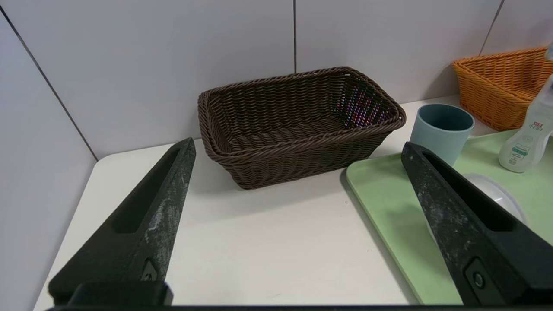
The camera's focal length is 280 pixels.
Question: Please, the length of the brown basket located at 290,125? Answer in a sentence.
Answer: Based on the photo, the length of the brown basket located at 290,125 is estimated at 11.5 inches.

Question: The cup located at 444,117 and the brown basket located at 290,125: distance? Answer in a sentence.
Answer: A string stretched from the cup located at 444,117 to the brown basket located at 290,125 would measure 10.4 inches.

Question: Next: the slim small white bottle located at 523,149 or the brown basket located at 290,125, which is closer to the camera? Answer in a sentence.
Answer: Weighing the slim small white bottle located at 523,149 against the brown basket located at 290,125 for camera distance, the nearer is the slim small white bottle.

